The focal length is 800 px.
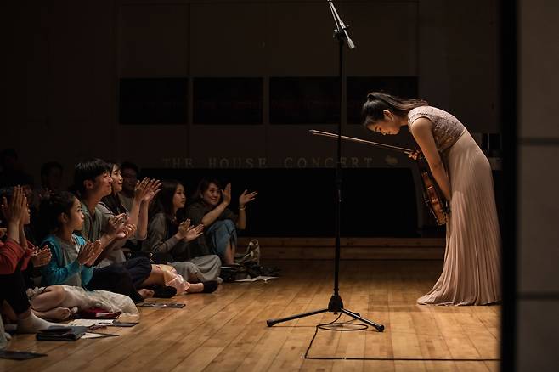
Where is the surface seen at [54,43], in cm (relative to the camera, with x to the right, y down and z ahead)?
(-312, -197, 1105)

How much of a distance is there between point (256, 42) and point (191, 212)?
476 centimetres

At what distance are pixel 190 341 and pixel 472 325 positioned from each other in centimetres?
152

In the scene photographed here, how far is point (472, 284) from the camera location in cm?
505

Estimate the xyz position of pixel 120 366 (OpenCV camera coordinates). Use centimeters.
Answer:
(-64, 73, 321)

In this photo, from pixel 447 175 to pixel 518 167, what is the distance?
360cm

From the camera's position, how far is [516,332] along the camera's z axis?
168cm

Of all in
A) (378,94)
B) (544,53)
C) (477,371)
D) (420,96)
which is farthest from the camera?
(420,96)

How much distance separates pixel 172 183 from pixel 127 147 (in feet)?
15.9

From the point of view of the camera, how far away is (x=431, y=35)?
1073 cm

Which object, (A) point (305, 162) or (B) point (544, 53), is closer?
(B) point (544, 53)

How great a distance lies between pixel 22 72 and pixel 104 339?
8.11 metres

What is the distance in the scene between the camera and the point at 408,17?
10.8 m

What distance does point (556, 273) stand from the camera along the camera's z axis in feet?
5.71

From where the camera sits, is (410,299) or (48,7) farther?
(48,7)

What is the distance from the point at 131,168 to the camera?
7.24 m

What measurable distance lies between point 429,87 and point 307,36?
5.90ft

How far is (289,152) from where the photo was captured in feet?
35.8

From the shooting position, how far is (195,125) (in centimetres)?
1103

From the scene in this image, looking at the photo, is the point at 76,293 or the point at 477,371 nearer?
the point at 477,371

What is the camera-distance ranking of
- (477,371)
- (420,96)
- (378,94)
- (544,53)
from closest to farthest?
(544,53)
(477,371)
(378,94)
(420,96)

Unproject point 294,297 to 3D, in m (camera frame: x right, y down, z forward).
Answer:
(0.10, 0.78, 5.57)

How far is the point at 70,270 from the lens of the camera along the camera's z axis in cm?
437
